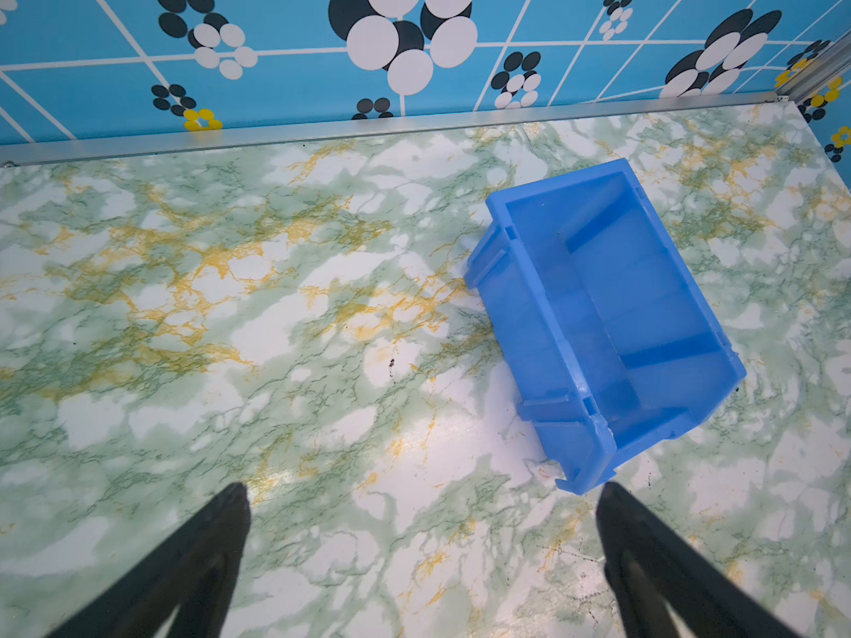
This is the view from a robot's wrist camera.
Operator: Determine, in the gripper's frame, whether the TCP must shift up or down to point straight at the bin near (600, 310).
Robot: down
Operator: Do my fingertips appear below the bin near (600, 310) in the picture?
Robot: yes
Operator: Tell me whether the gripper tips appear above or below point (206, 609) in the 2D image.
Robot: above
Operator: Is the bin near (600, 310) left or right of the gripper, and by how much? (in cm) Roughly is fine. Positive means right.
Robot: 21
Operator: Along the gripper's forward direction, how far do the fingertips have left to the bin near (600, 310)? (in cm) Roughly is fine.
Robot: 29
